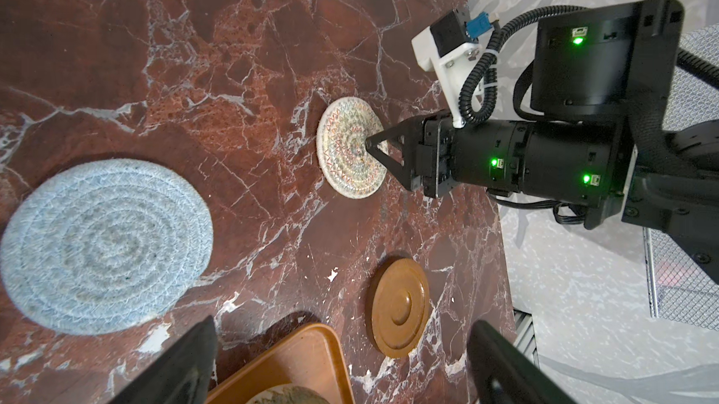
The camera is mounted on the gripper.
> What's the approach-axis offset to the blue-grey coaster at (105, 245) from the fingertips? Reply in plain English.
Close to 0.084 meters.
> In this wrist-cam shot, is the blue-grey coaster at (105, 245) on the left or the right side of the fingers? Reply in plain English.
Left, as far as I can tell.
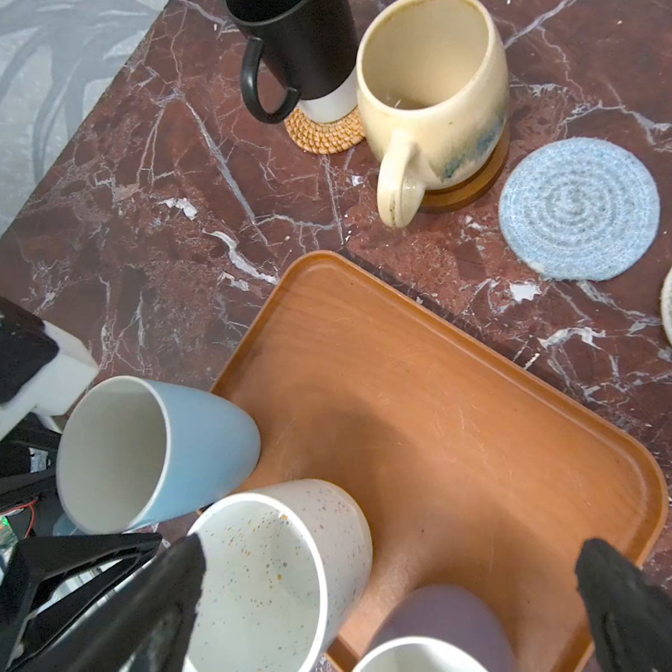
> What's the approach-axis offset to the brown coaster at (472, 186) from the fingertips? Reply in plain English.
Close to 0.253 meters.
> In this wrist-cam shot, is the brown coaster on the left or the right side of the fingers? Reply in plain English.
Right, as far as I can tell.
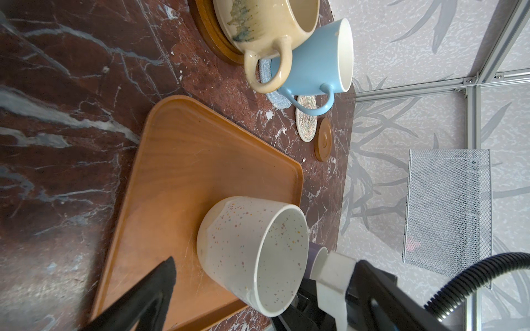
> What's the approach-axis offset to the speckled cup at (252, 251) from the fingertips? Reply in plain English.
Close to 0.040 meters.
